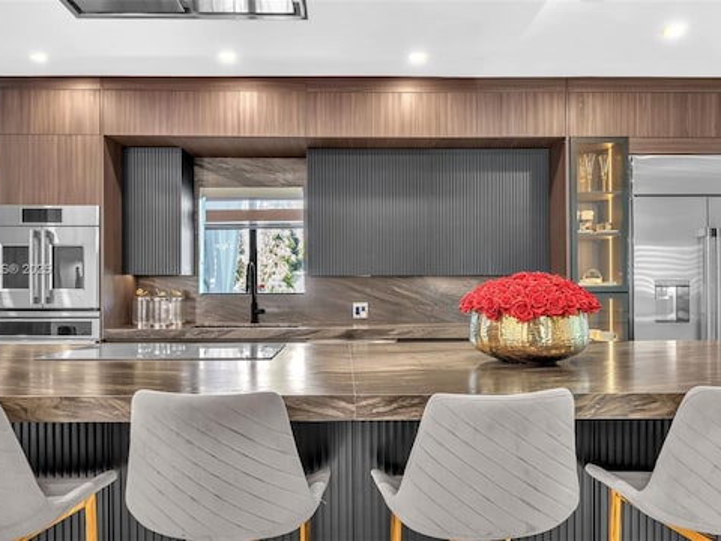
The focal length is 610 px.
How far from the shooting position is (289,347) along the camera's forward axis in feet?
7.57

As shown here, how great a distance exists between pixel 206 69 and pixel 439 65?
1.37 meters

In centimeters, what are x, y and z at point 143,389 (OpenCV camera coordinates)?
(-50, 27, 138)

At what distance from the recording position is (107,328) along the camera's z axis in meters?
3.69

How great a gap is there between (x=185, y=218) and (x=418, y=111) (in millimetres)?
1684

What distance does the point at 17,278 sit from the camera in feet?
11.8

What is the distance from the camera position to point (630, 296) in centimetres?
374

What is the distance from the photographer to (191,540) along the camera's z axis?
4.19 feet

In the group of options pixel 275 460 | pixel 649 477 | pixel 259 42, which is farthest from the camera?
pixel 259 42

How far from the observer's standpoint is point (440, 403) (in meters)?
1.26

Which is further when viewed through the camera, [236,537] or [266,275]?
[266,275]

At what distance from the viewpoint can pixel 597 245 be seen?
3.84 meters

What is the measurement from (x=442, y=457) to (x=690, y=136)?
3356 millimetres

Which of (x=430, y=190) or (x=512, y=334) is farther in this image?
(x=430, y=190)

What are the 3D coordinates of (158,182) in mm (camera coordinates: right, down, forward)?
(-1327, -577, 3936)

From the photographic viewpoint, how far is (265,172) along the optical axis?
4353 mm

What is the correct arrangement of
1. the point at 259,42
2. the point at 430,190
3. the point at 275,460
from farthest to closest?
the point at 430,190
the point at 259,42
the point at 275,460

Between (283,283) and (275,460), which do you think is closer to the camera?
(275,460)

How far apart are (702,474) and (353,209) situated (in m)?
2.95

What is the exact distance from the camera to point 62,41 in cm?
313

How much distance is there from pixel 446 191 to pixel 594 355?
2164mm

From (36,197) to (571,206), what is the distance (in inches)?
129

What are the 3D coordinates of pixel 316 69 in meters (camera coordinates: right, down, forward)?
(-0.27, -1.19, 3.61)
